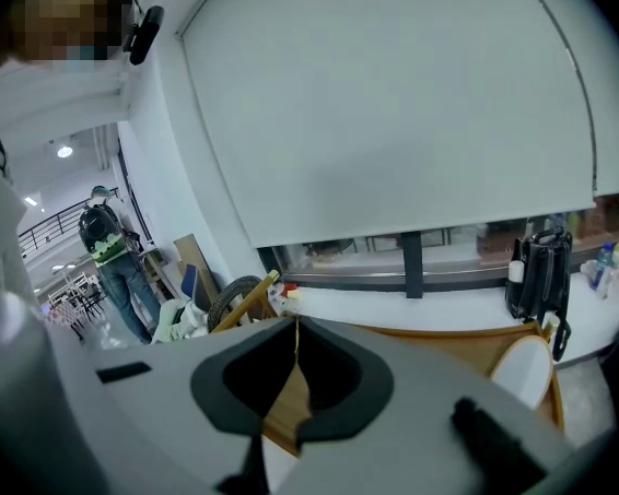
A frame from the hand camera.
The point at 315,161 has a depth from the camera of 60.4 centimetres.
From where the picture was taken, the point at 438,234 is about 85.5 centimetres away.
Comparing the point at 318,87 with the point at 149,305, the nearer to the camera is the point at 318,87.
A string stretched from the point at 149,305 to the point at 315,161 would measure 184.5 centimetres.
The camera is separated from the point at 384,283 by 83.8 centimetres.
